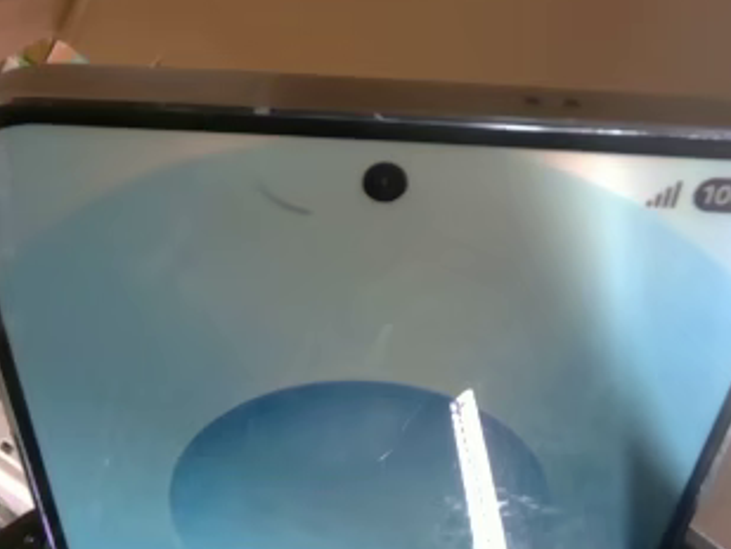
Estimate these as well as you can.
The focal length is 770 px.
[INFO] the surface at (x=55, y=10) vs the surface at (x=382, y=204) depth delta: 76cm.
[INFO] the surface at (x=405, y=249) observed depth: 6cm.
[INFO] distance from camera to the surface at (x=450, y=408): 7cm.
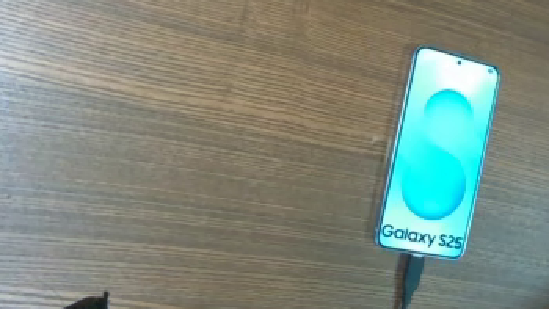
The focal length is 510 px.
[INFO] the surface at (x=521, y=18) vs the surface at (x=0, y=11) depth delta: 5cm.
[INFO] the surface at (x=294, y=145) observed depth: 35cm.
[INFO] distance from camera to the surface at (x=30, y=90): 32cm.
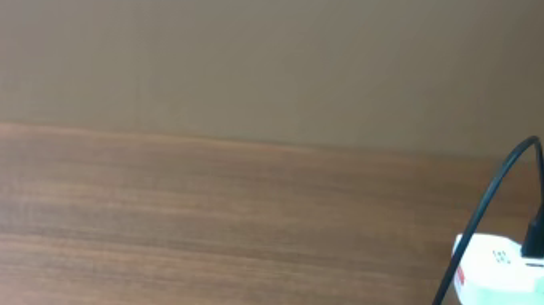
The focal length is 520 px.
[INFO] the surface at (x=420, y=170) observed depth: 59cm.
[INFO] distance from camera to the surface at (x=407, y=198): 53cm.
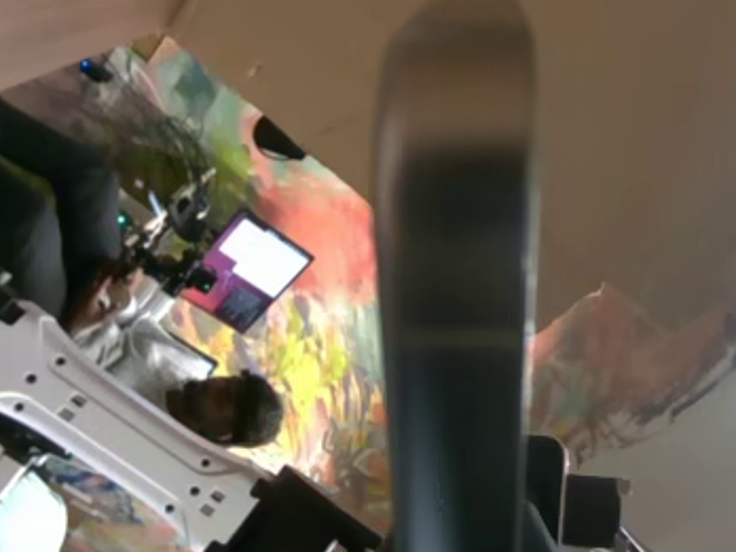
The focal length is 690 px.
[INFO] the surface at (x=193, y=498) observed depth: 45cm.
[INFO] distance from camera to the surface at (x=677, y=354): 297cm.
